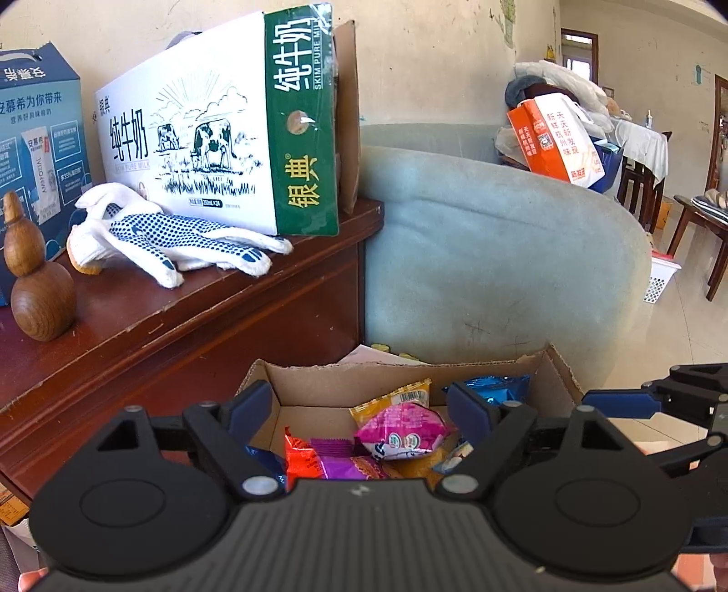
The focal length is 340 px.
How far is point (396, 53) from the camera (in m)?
0.80
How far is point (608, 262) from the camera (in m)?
0.23
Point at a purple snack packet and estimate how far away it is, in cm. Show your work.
Location: (408, 430)
Opposite edges: (373, 457), (433, 410)
Size in pixels = sqrt((433 - 373)**2 + (457 - 410)**2) = 76 px
Real size ~ 5.1 cm
Depth = focal length * real size / size in pixels = 340 * 5.1 / 76 = 22.8 cm
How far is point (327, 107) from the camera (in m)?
0.21
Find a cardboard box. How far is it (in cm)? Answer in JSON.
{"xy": [221, 128], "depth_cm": 24.5}
